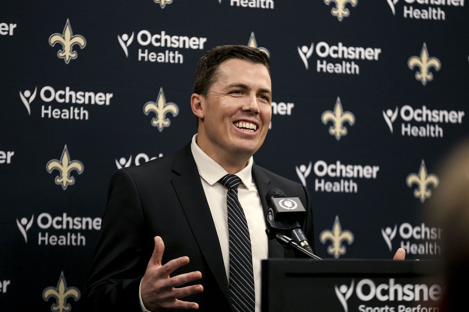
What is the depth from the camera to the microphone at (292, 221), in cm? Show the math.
Opposite edges: (270, 189), (313, 255)
Real size across the line of sight ≈ 14.2 cm
Size in the image = √((313 − 270)² + (255 − 189)²) = 79 px
Focal length ≈ 1220 px
Depth = focal length × real size / size in the image = 1220 × 14.2 / 79 = 219.3 cm
